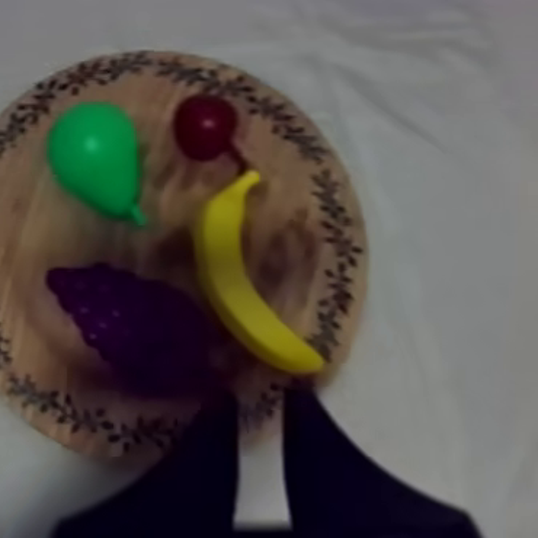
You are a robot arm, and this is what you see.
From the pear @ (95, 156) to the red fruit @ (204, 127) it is 8 cm.
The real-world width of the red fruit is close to 4 cm.
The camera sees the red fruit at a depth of 37 cm.
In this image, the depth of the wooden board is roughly 39 cm.
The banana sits 36 cm from the camera.
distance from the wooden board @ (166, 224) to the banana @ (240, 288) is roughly 8 cm
